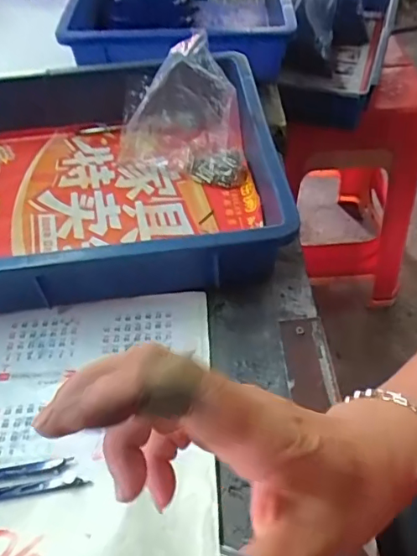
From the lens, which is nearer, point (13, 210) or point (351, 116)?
point (13, 210)

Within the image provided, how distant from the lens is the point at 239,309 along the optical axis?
1.542 ft

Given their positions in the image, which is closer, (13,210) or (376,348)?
(13,210)

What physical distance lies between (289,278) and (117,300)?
0.157m

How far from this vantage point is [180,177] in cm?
58.0

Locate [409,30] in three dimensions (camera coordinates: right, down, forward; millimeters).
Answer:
(903, -1112, 2405)

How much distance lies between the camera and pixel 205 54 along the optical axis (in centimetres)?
55.3

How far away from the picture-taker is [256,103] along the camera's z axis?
0.547 meters

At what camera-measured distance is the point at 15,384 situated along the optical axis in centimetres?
42.8

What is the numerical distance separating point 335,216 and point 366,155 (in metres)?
0.536

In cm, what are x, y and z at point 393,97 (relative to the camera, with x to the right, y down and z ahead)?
(32.3, -31.5, 93.2)

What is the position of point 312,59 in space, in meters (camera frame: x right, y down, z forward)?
(0.189, -0.396, 0.968)

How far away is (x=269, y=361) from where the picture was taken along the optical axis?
1.411ft

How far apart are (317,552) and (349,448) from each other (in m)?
0.040

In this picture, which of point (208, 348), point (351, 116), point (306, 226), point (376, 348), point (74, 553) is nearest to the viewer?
point (74, 553)

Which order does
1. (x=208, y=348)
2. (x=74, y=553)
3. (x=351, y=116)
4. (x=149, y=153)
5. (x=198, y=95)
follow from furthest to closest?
(x=351, y=116)
(x=149, y=153)
(x=198, y=95)
(x=208, y=348)
(x=74, y=553)

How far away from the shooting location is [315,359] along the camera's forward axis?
1.393 feet

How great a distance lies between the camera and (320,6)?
42.10 inches

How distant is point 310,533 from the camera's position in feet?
0.605

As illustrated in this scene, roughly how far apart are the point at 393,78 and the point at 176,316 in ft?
2.586

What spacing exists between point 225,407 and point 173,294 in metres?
0.307

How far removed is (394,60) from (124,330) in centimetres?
86.7
